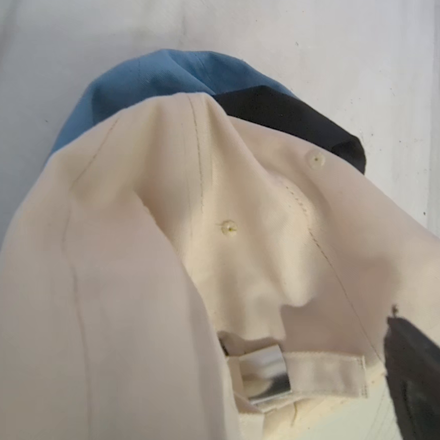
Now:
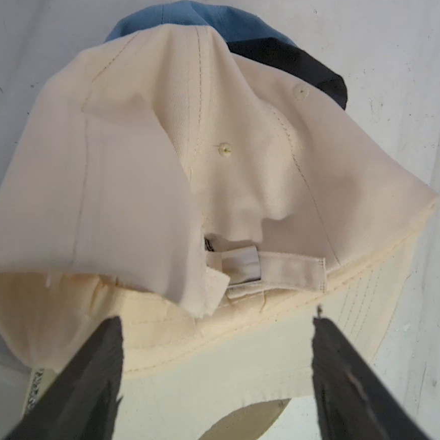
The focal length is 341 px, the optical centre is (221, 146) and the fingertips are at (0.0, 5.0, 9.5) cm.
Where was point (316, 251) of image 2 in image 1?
[352, 347]
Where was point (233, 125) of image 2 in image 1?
[238, 201]
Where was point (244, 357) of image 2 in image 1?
out of view
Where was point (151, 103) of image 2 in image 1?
[141, 193]
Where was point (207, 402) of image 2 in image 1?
out of view
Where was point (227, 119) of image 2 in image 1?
[230, 196]
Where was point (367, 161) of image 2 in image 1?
[403, 238]
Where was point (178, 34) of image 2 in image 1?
[169, 108]
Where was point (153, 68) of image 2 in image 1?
[142, 152]
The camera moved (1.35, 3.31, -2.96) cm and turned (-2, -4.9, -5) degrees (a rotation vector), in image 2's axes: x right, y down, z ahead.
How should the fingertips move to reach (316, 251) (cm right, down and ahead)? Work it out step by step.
Same point in image 1: (352, 347)
Lens distortion: small
Without the rotation = (352, 347) rotated by (2, 4.9, 5) degrees = (365, 350)
Disparity in y = 350 − 251 = 99 px
Pixels from centre = 350 − 146 = 204 px
Depth = (focal length × move down − pixels from centre × move ahead) / disparity = (341 × 3.31 − 204 × (-2.96)) / 99 = (1128.71 − (-603.84)) / 99 = 1732.55 / 99 = 17.5 cm
Right of the camera ≈ 4.9 cm
Down from the camera ≈ 5.1 cm
From the fingertips = (right, down, depth) − fingertips = (4.9, 5.1, 17.5) − (0.0, 5.0, 9.5) = (4.9, 0.1, 8.0) cm
Between the fingers? no
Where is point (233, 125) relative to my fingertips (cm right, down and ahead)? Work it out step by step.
Same point in image 1: (238, 201)
Lens distortion: small
Without the rotation = (238, 201) rotated by (2, 4.9, 5) degrees = (263, 192)
Disparity in y = 192 − 125 = 67 px
Pixels from centre = 192 − 146 = 46 px
Depth = (focal length × move down − pixels from centre × move ahead) / disparity = (341 × 3.31 − 46 × (-2.96)) / 67 = (1128.71 − (-136.16)) / 67 = 1264.87 / 67 = 18.9 cm
Right of the camera = (x − centre x) × depth / focal length = (233 − 221) × 18.9 / 341 = 0.7 cm
Down from the camera = (y − centre y) × depth / focal length = (125 − 146) × 18.9 / 341 = -1.2 cm
From the fingertips = (right, down, depth) − fingertips = (0.7, -1.2, 18.9) − (0.0, 5.0, 9.5) = (0.7, -6.2, 9.4) cm
Between the fingers? no
